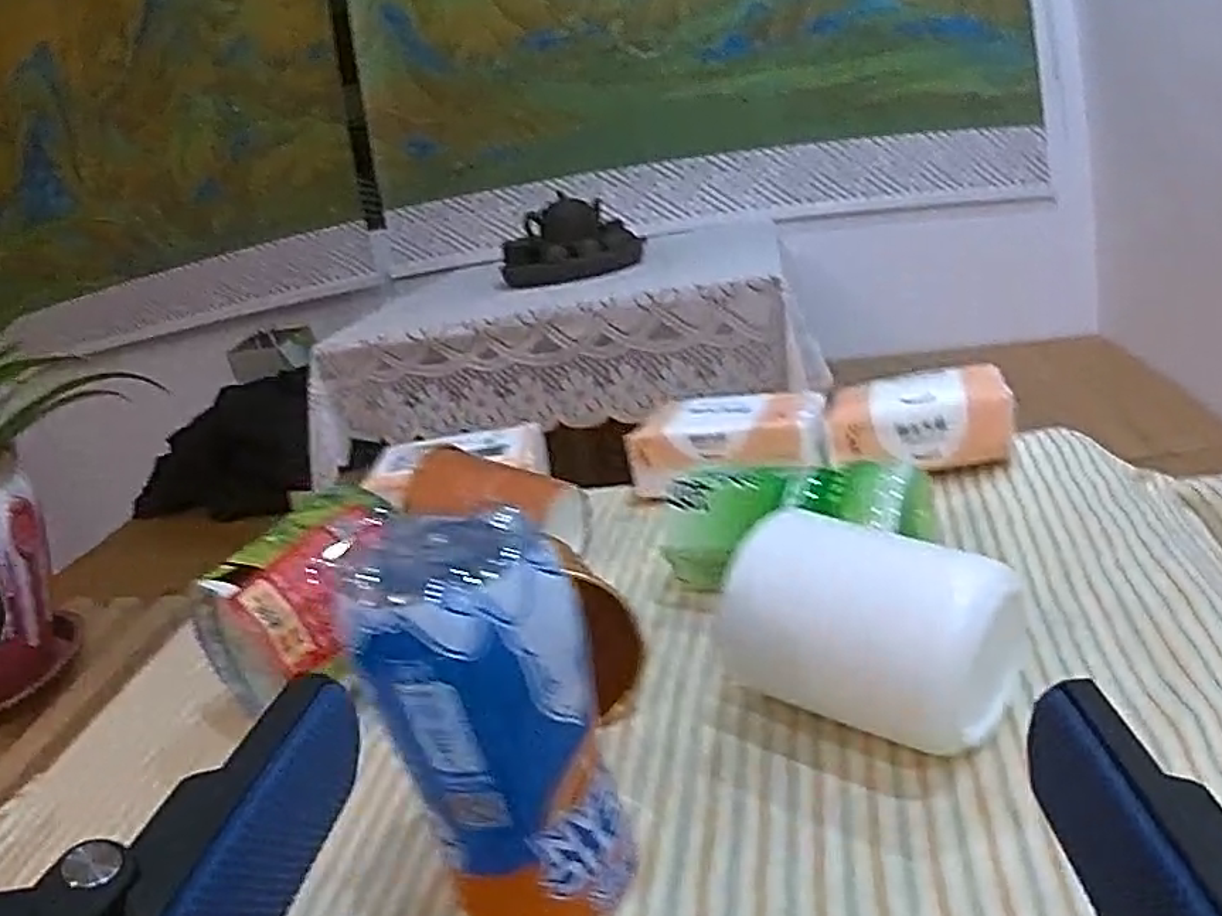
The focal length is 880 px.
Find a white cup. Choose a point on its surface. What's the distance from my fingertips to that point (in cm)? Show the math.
Where the fingertips would meet: at (697, 677), depth ≈ 12.9 cm
White cup: at (885, 634), depth ≈ 27.5 cm
Ahead = object depth − fingertip depth = 27.5 − 12.9 = 14.6 cm
Right of the fingertips ≈ 6.3 cm
Down from the fingertips ≈ 2.8 cm
Distance = √(ahead² + right² + down²) = √(14.6² + 6.3² + 2.8²) = 16.1 cm
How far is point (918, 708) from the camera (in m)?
0.272
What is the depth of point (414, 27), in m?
1.695
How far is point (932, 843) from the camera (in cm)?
25.4
